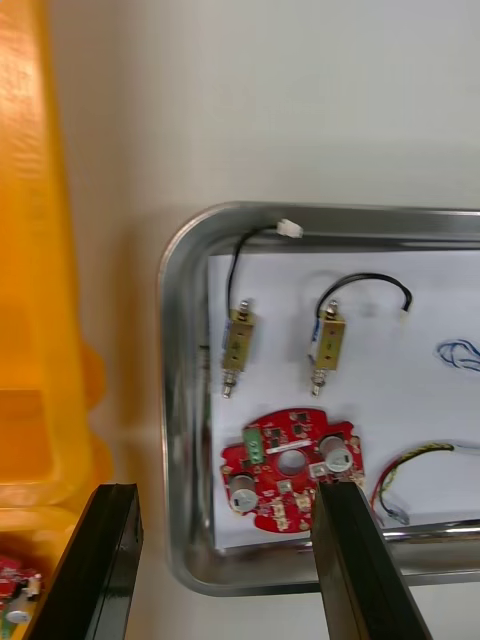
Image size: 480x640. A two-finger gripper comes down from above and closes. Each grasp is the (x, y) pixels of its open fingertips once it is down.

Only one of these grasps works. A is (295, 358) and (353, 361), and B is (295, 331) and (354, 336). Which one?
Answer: A

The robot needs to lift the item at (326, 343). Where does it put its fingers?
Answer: [[289, 339], [364, 353]]

